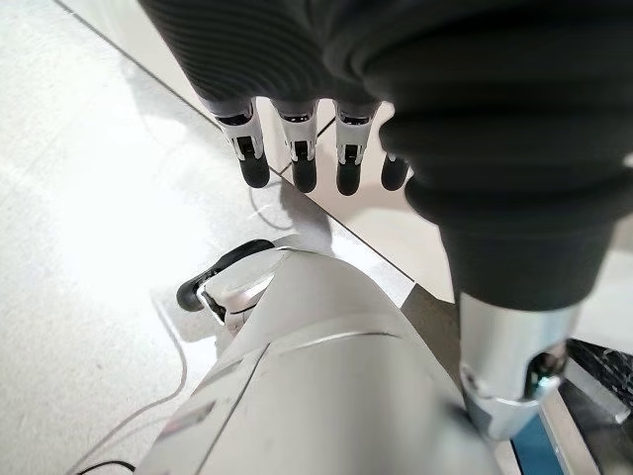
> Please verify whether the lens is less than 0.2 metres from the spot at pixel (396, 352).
Yes.
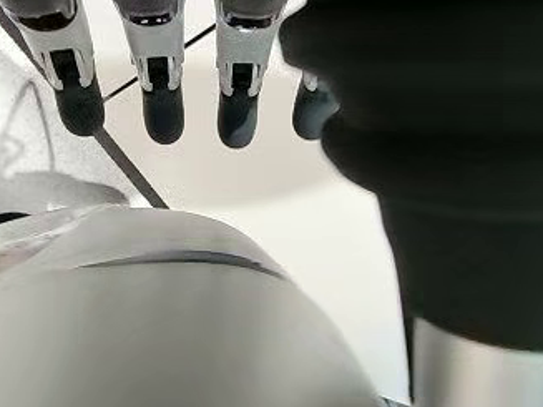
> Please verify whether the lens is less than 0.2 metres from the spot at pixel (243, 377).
Yes.
